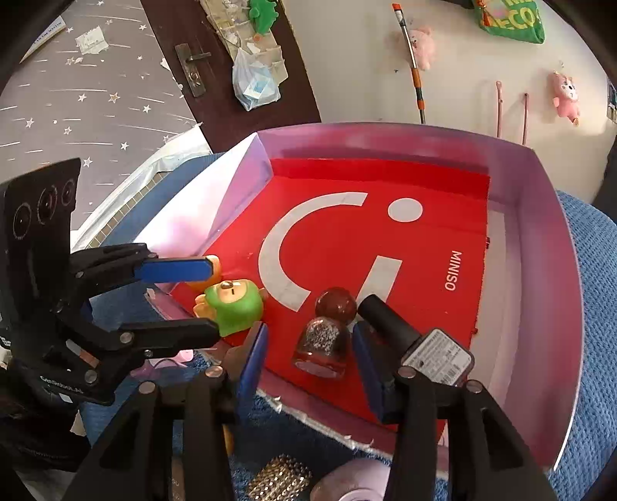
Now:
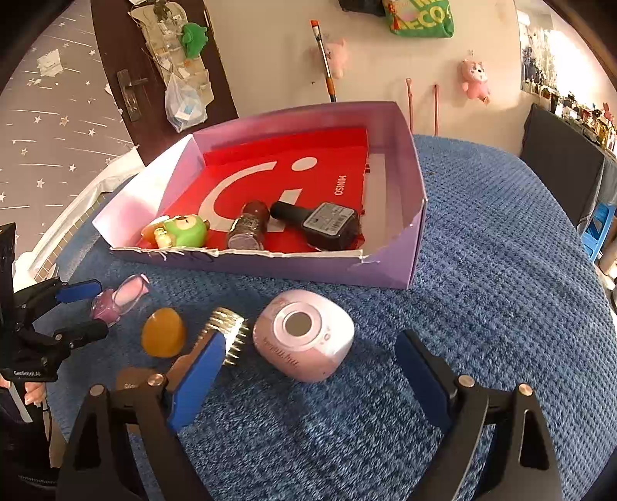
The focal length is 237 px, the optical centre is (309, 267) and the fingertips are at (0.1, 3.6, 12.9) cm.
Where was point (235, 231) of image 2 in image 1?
[304, 350]
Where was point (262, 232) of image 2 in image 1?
[342, 348]
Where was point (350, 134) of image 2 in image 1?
[466, 177]
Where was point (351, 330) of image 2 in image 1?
out of view
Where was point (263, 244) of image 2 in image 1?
[343, 372]
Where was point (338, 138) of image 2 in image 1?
[450, 179]
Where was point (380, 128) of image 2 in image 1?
[500, 173]
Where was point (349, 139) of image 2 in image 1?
[464, 185]
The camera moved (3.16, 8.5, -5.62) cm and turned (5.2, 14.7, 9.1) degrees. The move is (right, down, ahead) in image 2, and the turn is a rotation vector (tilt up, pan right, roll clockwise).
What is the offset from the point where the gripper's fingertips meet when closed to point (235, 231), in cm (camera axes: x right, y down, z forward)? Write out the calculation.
Match in image 1: (304, 350)
Lens distortion: small
Without the rotation = (304, 350) rotated by (-5.2, -14.7, -9.1) degrees = (257, 383)
Shift in y = 383 - 231 = 152 px
Pixels from centre = 383 - 267 = 116 px
Depth = (focal length · move down - pixels from centre · move ahead) / shift = (237 · 8.5 - 116 · (-5.62)) / 152 = (2014.5 - (-651.92)) / 152 = 2666.42 / 152 = 17.5 cm
Right of the camera ≈ -5.7 cm
Down from the camera ≈ -2.8 cm
From the fingertips = (right, down, depth) - fingertips = (-5.7, -2.8, 17.5) - (0.1, 3.6, 12.9) = (-5.8, -6.4, 4.6) cm
Between the fingers? no
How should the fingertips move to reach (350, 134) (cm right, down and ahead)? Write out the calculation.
Match in image 1: (466, 177)
Lens distortion: noticeable, but triangulation still works here
Without the rotation = (466, 177) rotated by (-5.2, -14.7, -9.1) degrees = (375, 194)
Shift in y = 194 - 134 = 60 px
Pixels from centre = 194 - 267 = -73 px
Depth = (focal length · move down - pixels from centre · move ahead) / shift = (237 · 8.5 - (-73) · (-5.62)) / 60 = (2014.5 - 410.26) / 60 = 1604.24 / 60 = 26.7 cm
Right of the camera ≈ 5.3 cm
Down from the camera ≈ -17.1 cm
From the fingertips = (right, down, depth) - fingertips = (5.3, -17.1, 26.7) - (0.1, 3.6, 12.9) = (5.2, -20.7, 13.8) cm
Between the fingers? no
